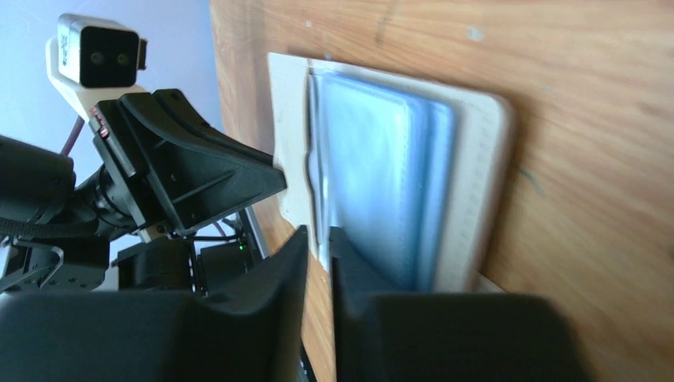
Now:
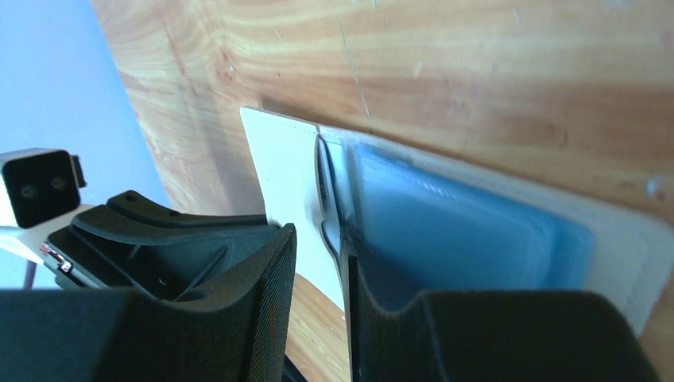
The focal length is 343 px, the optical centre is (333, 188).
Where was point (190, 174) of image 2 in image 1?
[237, 67]
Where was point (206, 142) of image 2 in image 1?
[254, 28]
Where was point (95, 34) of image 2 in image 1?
out of view
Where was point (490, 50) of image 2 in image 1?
out of view
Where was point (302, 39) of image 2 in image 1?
out of view
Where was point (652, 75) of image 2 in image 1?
out of view
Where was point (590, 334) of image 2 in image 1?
on the gripper
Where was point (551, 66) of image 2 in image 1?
out of view
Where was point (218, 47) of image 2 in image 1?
out of view
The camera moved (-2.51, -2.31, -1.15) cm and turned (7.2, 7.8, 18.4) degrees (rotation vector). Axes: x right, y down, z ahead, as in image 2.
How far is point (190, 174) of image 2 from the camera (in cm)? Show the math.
Match in image 1: (237, 67)
Lens distortion: small
With the camera's turn undone = (237, 67) rotated by (-7.2, -7.8, -18.4) degrees = (161, 152)
Shift in x = 161 - 190 = -29 px
Pixels from centre = 161 - 333 = -172 px
Depth = (focal length · move right - pixels from centre · move ahead) / shift = (343 · (-2.51) - (-172) · (-1.15)) / (-29) = (-860.93 - 197.8) / (-29) = -1058.73 / (-29) = 36.5 cm
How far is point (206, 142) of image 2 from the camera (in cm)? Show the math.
Match in image 1: (254, 28)
Lens distortion: small
With the camera's turn undone = (254, 28) rotated by (-7.2, -7.8, -18.4) degrees = (168, 111)
Shift in x = 168 - 206 = -38 px
Pixels from centre = 168 - 333 = -165 px
Depth = (focal length · move right - pixels from centre · move ahead) / shift = (343 · (-2.51) - (-165) · (-1.15)) / (-38) = (-860.93 - 189.75) / (-38) = -1050.68 / (-38) = 27.6 cm
